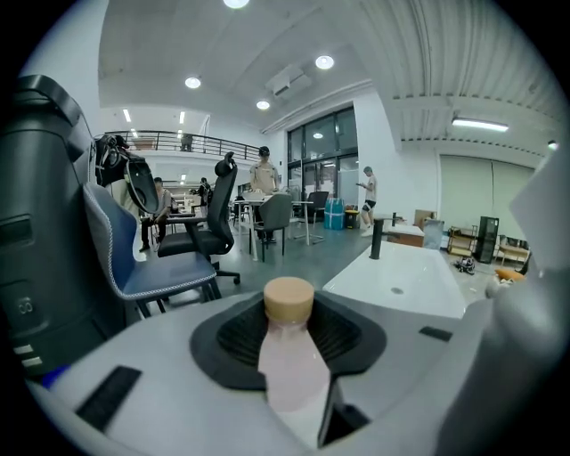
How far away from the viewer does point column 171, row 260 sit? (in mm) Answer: Maybe 545 mm.
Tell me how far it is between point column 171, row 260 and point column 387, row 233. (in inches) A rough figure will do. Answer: 39 in
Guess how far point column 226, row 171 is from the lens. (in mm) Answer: Roughly 972 mm from the viewpoint.
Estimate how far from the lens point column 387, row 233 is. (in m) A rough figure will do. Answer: 0.46 m, roughly.
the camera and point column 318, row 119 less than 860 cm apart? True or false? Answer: True.
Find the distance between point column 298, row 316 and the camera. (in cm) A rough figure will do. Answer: 8 cm from the camera.
